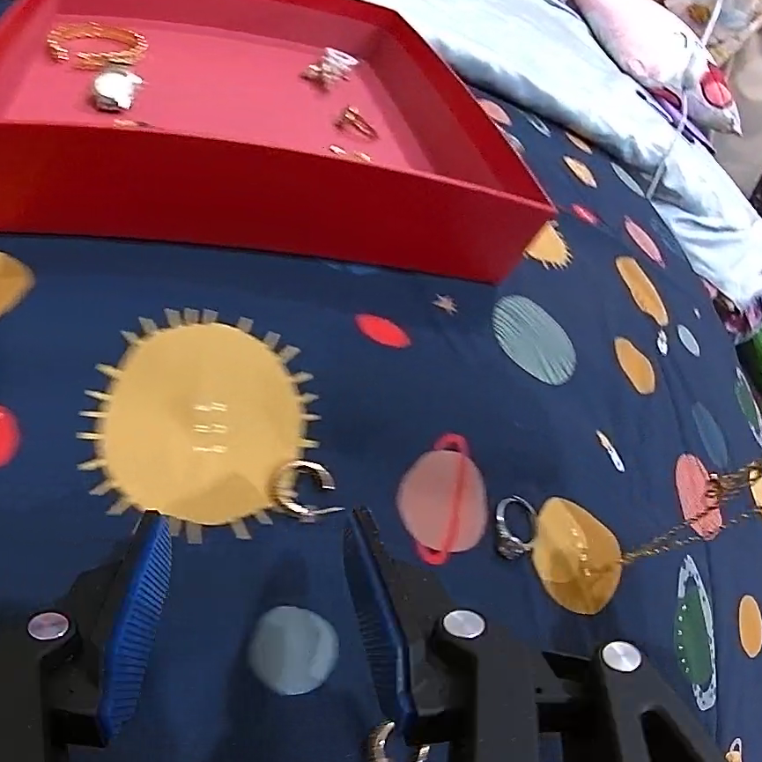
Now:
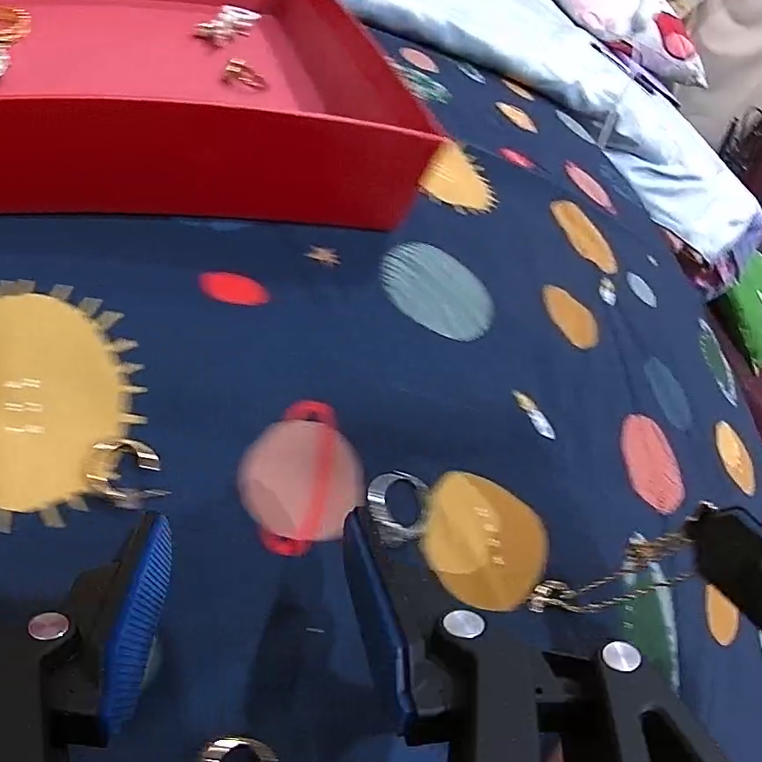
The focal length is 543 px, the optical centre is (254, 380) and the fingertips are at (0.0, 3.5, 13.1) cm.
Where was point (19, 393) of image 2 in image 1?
[207, 415]
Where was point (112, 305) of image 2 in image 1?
[289, 340]
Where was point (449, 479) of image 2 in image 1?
[550, 504]
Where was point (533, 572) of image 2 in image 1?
[612, 585]
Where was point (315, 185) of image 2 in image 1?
[437, 240]
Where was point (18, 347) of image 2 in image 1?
[206, 373]
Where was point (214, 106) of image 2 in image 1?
[352, 162]
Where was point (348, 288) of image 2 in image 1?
[470, 335]
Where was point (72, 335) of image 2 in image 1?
[257, 365]
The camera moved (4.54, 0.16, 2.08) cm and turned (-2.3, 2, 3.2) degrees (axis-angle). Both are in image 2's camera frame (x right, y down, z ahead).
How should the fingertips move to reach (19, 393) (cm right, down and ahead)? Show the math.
Match in image 1: (207, 415)
Lens distortion: too large to triangulate
Estimated depth ≈ 14.0 cm
Right of the camera ≈ -6.5 cm
Down from the camera ≈ 0.3 cm
From the fingertips = (right, down, depth) − fingertips = (-6.5, 0.3, 14.0) − (0.0, 3.5, 13.1) = (-6.5, -3.2, 0.9) cm
Between the fingers? no
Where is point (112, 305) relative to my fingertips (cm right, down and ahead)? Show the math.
Match in image 1: (289, 340)
Lens distortion: small
Without the rotation = (289, 340) rotated by (2.3, -2, -3.2) degrees = (267, 317)
Shift in x = 267 − 112 = 155 px
Pixels from centre = 267 − 254 = 13 px
Depth = (focal length × move right − pixels from centre × move ahead) ÷ shift = (543 × 4.54 − 13 × 2.08) ÷ 155 = (2465.22 − 27.04) ÷ 155 = 2438.18 ÷ 155 = 15.7 cm
Right of the camera ≈ -4.2 cm
Down from the camera ≈ -2.3 cm
From the fingertips = (right, down, depth) − fingertips = (-4.2, -2.3, 15.7) − (0.0, 3.5, 13.1) = (-4.2, -5.8, 2.6) cm
Between the fingers? no
